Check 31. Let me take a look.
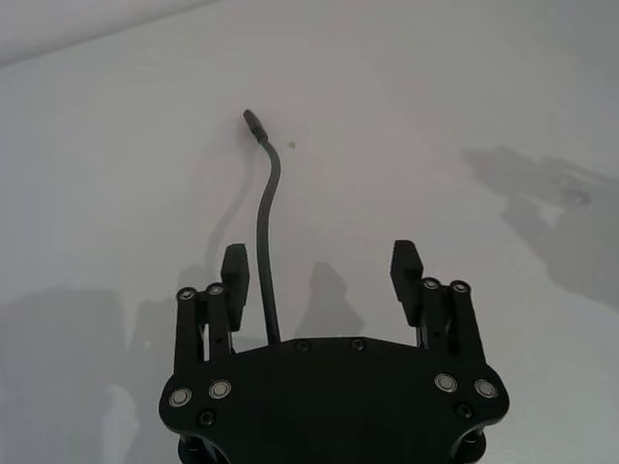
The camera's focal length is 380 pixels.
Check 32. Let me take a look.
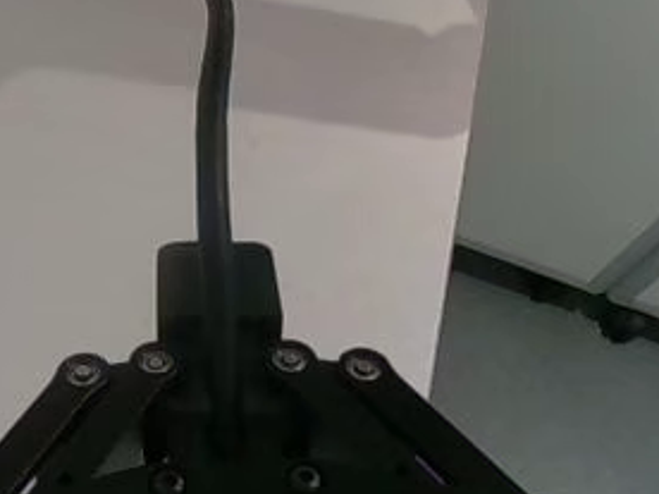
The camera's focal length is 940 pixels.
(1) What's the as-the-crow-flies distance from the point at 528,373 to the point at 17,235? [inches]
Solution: roughly 43.2 inches
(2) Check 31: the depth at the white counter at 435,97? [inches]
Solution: The camera is 13.2 inches from the white counter at 435,97.
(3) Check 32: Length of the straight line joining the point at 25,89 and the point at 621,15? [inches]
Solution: Approximately 30.7 inches.
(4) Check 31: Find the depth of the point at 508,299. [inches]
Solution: Depth: 9.6 inches.
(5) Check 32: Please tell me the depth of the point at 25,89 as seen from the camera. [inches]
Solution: Close to 15.3 inches.
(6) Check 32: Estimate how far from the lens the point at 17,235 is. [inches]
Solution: Looks like 14.0 inches.
